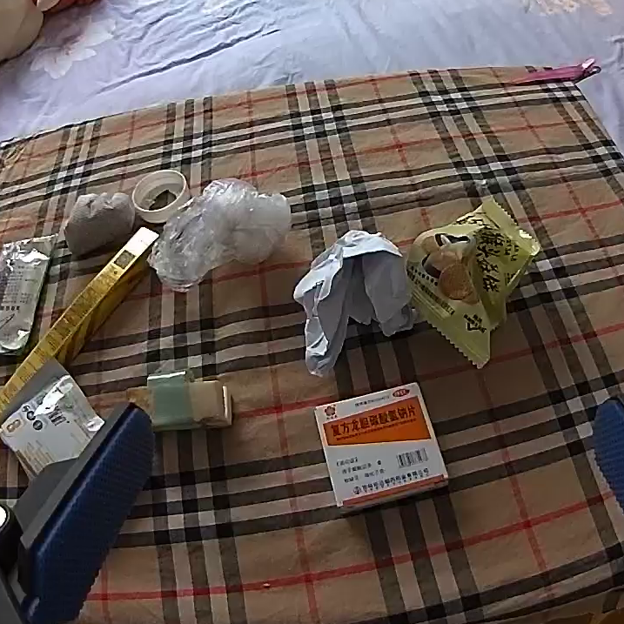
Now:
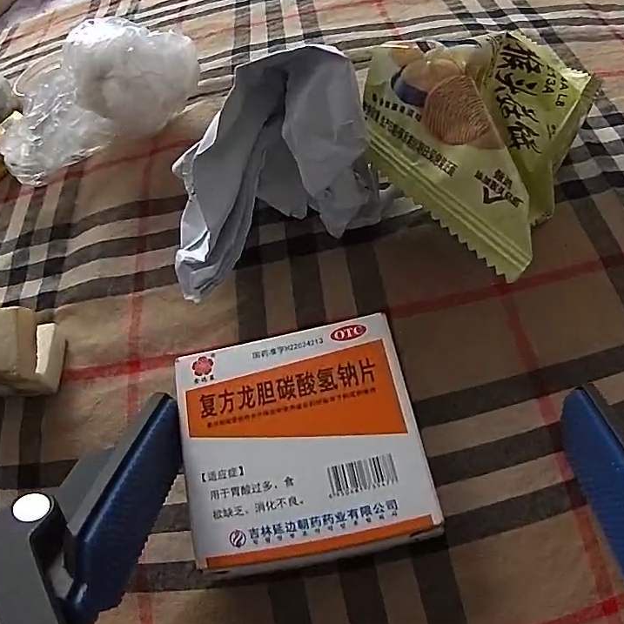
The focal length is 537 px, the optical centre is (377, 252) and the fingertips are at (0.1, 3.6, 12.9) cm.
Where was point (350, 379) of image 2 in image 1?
[403, 415]
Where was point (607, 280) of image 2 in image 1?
[532, 360]
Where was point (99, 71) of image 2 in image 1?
[231, 225]
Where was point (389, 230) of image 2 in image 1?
[416, 331]
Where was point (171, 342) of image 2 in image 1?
[299, 395]
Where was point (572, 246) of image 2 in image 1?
[514, 340]
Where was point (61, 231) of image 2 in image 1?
[207, 323]
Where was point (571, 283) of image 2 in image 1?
[512, 362]
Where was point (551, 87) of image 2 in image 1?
[508, 252]
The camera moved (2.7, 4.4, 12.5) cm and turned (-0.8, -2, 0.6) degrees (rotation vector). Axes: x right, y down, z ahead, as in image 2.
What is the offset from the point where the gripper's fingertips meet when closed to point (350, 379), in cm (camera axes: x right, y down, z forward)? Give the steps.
Match in image 1: (403, 415)
Lens distortion: small
With the camera's turn undone = (403, 415) rotated by (0.8, 2, -0.6) degrees = (423, 407)
Disparity in x = 423 - 350 = 73 px
Pixels from centre = 423 - 377 = 46 px
Depth = (focal length * move right - pixels from centre * move ahead) / disparity = (537 * 2.7 - 46 * 12.5) / 73 = (1449.9 - 575) / 73 = 874.9 / 73 = 12.0 cm
Right of the camera = (x - centre x) * depth / focal length = (350 - 377) * 12.0 / 537 = -0.6 cm
Down from the camera = (y - centre y) * depth / focal length = (379 - 252) * 12.0 / 537 = 2.8 cm
From the fingertips = (right, down, depth) - fingertips = (-0.6, 2.8, 12.0) - (0.1, 3.6, 12.9) = (-0.7, -0.8, -0.9) cm
Would closing now pinch that exact spot? yes
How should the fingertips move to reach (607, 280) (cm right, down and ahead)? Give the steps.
Match in image 1: (532, 360)
Lens distortion: too large to triangulate
Depth: about 13.9 cm
Right of the camera: about 6.4 cm
Down from the camera: about 0.8 cm
From the fingertips = (right, down, depth) - fingertips = (6.4, 0.8, 13.9) - (0.1, 3.6, 12.9) = (6.3, -2.8, 1.0) cm
Would closing now pinch that exact spot? no
